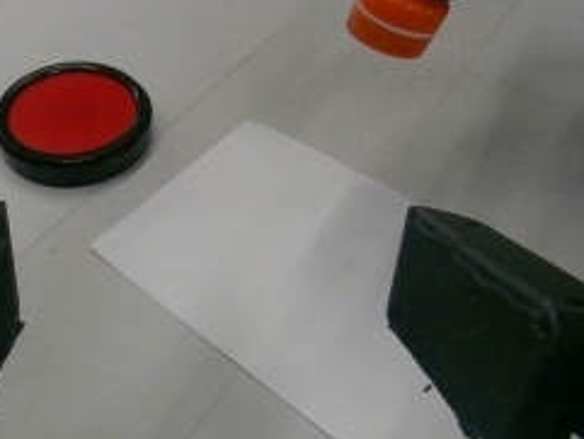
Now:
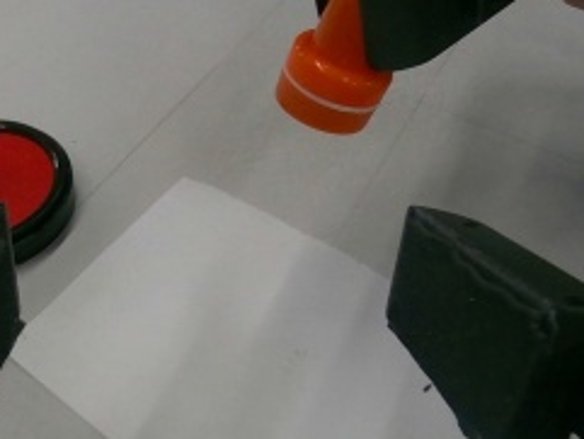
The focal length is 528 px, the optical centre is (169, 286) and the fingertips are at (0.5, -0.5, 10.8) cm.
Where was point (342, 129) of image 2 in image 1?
[403, 53]
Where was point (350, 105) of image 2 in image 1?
[412, 30]
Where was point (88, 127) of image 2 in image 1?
[166, 74]
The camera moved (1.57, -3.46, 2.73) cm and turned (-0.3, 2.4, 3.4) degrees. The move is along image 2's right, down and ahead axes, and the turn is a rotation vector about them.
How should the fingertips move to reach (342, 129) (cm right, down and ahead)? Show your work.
Same point in image 1: (403, 53)
Lens distortion: small
With the camera's turn undone = (403, 53) rotated by (0.3, -2.4, -3.4) degrees = (364, 41)
Disparity in y = 41 − 129 = -88 px
Pixels from centre = 41 − 286 = -245 px
Depth = (focal length × move down − pixels from centre × move ahead) / disparity = (528 × (-3.46) − (-245) × 2.73) / (-88) = (-1826.88 − (-668.85)) / (-88) = -1158.03 / (-88) = 13.2 cm
Right of the camera = (x − centre x) × depth / focal length = (342 − 169) × 13.2 / 528 = 4.3 cm
Down from the camera = (y − centre y) × depth / focal length = (129 − 286) × 13.2 / 528 = -3.9 cm
From the fingertips = (right, down, depth) − fingertips = (4.3, -3.9, 13.2) − (0.5, -0.5, 10.8) = (3.8, -3.4, 2.4) cm
Is that point where the fingertips would close? no
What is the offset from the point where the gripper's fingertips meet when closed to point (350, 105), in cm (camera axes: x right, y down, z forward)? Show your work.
Same point in image 1: (412, 30)
Lens distortion: small
With the camera's turn undone = (412, 30) rotated by (0.3, -2.4, -3.4) degrees = (371, 18)
Disparity in y = 18 − 105 = -87 px
Pixels from centre = 18 − 286 = -268 px
Depth = (focal length × move down − pixels from centre × move ahead) / disparity = (528 × (-3.46) − (-268) × 2.73) / (-87) = (-1826.88 − (-731.64)) / (-87) = -1095.24 / (-87) = 12.6 cm
Right of the camera = (x − centre x) × depth / focal length = (350 − 169) × 12.6 / 528 = 4.3 cm
Down from the camera = (y − centre y) × depth / focal length = (105 − 286) × 12.6 / 528 = -4.3 cm
From the fingertips = (right, down, depth) − fingertips = (4.3, -4.3, 12.6) − (0.5, -0.5, 10.8) = (3.8, -3.8, 1.8) cm
Is that point where the fingertips would close? no
